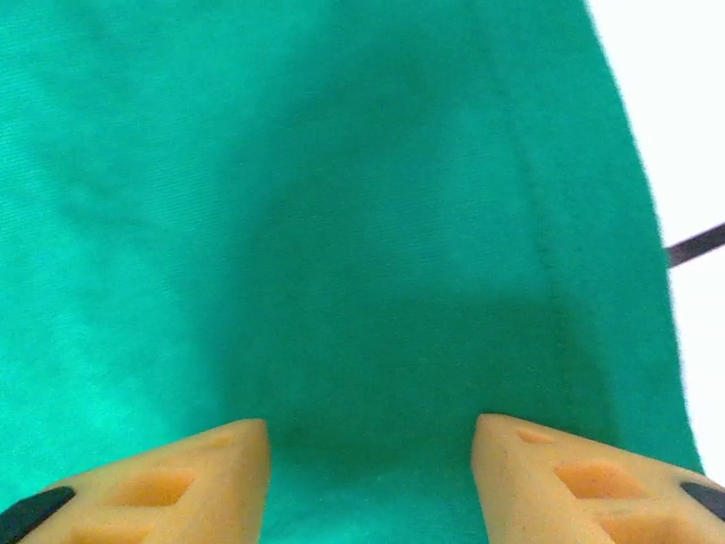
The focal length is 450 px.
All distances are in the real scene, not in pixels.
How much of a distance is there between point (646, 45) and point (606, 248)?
3.9cm

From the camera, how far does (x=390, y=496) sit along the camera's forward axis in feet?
0.325

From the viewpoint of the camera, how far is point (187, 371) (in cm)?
10.4

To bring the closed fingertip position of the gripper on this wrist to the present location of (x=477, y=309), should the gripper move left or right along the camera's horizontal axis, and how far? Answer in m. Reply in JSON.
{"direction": "right", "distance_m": 0.021}

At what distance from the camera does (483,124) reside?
8.9 centimetres

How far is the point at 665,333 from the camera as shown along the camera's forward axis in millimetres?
84

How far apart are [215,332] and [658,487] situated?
0.086 metres

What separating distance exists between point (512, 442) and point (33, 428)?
11.3 cm

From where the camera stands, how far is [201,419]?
104mm

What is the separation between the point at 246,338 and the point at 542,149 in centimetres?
7.4

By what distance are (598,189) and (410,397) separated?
0.056m

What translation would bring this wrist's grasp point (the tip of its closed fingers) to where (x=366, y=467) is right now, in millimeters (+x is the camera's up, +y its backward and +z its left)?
(-8, -6, 1)

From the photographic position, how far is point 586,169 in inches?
3.35

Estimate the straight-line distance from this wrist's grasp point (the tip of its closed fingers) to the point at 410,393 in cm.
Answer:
1.3

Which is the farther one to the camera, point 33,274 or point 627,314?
point 33,274

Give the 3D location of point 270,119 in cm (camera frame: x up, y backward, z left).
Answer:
(3.3, -9.5, 1.9)

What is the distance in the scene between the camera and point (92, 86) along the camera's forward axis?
0.319 feet

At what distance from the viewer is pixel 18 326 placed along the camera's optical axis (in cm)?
10.6

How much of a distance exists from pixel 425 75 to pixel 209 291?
0.214ft

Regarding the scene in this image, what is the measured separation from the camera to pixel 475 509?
9.6cm

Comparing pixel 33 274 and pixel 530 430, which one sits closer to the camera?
pixel 530 430

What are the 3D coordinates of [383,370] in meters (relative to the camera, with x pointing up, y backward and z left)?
(-0.020, -0.095, -0.005)

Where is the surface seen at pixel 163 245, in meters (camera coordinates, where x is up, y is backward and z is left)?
(0.007, -0.101, 0.045)
